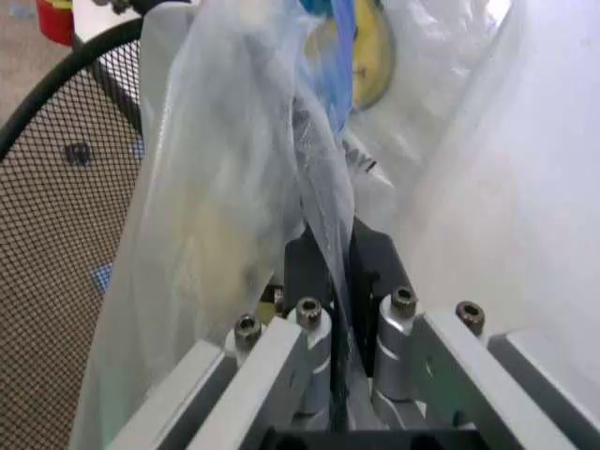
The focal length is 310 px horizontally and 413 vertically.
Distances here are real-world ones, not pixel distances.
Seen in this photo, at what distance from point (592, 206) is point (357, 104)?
0.850ft

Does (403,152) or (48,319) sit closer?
(403,152)

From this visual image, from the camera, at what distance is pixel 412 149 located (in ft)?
1.23

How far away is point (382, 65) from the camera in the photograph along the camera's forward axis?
1.180 ft

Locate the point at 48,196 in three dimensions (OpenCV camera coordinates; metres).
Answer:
(-0.475, -0.041, 0.573)

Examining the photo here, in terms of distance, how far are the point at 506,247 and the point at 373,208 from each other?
0.532 ft

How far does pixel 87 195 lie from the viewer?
60.5cm

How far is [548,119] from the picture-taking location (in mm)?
310

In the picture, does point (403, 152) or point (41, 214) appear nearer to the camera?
point (403, 152)

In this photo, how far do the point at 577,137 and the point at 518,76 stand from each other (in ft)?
0.24

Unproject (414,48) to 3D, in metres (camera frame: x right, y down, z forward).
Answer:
(0.132, -0.149, 0.339)

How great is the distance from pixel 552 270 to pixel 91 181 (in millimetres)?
784

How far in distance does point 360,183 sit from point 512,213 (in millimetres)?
179

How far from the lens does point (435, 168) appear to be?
0.38 metres

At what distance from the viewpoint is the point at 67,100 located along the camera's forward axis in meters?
0.74

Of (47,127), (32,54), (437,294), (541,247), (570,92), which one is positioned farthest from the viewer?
(32,54)

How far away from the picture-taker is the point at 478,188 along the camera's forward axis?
36.4 centimetres

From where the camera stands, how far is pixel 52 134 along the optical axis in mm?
667

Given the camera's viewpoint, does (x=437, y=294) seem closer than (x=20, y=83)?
Yes

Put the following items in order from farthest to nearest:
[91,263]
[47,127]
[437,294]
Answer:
[47,127] → [91,263] → [437,294]

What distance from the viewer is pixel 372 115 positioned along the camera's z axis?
381mm

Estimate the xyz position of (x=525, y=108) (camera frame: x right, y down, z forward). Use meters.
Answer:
(0.242, -0.093, 0.318)

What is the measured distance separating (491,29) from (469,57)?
25mm
